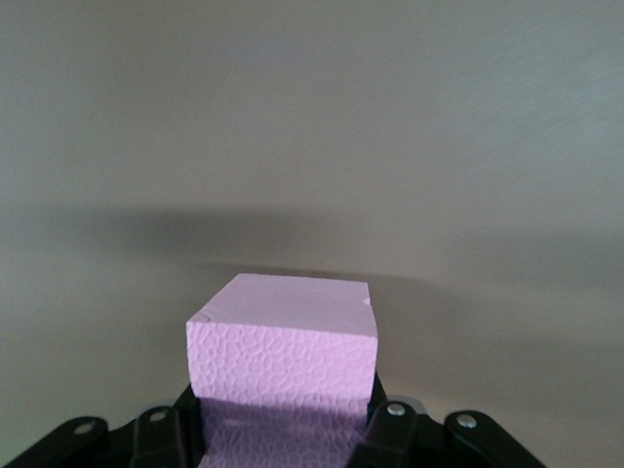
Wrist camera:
**Who is nearer to the camera, the pink block at 282,352 or the surface at 62,345?**
The pink block at 282,352.

**How far back from the surface at 405,434 is the surface at 9,283 along the optical axis? [m]**
Around 0.150 meters.

**Let me know the depth of the surface at 214,112. [m]**
Around 0.209 meters.

**From the camera's point of view, is the surface at 410,256 more than 0.5 meters away? (Y/N)**
N.

**Give me the direct distance from the surface at 9,283 to the pink block at 282,352. [m]**
Around 0.235 meters.

**From where this photo was taken, how far away is the surface at 359,91? [m]**
Around 0.200 meters.

**Find the distance between the surface at 232,335 and the camera. [m]**
Around 0.118 meters.

